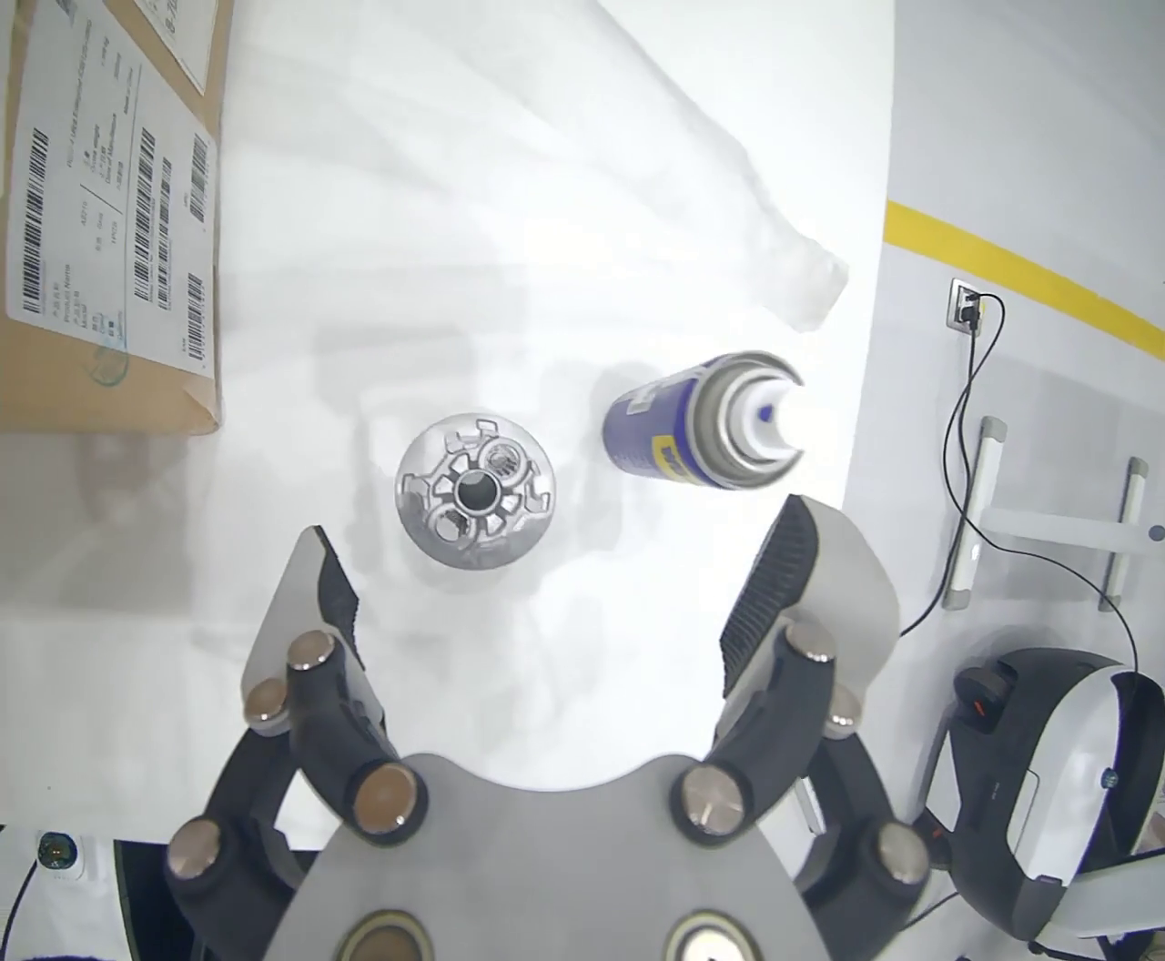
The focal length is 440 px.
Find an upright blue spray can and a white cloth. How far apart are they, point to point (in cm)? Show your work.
Upright blue spray can: at (705, 422), depth ≈ 13.2 cm
White cloth: at (546, 227), depth ≈ 20.5 cm
Gap across the image ≈ 11.7 cm
Depth gap = 20.5 − 13.2 = 7.3 cm
Distance = √(gap across the image² + depth gap²) = √(11.7² + 7.3²) = 13.8 cm
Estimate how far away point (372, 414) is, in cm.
20.2
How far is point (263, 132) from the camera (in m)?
0.18
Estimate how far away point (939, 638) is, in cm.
104.2
